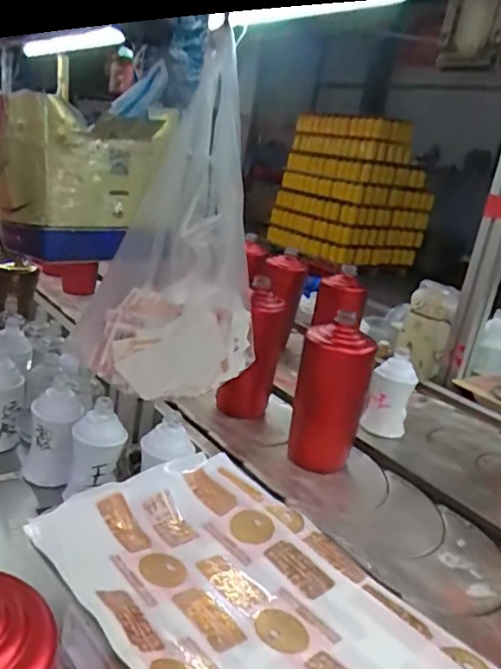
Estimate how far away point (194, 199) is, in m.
0.499
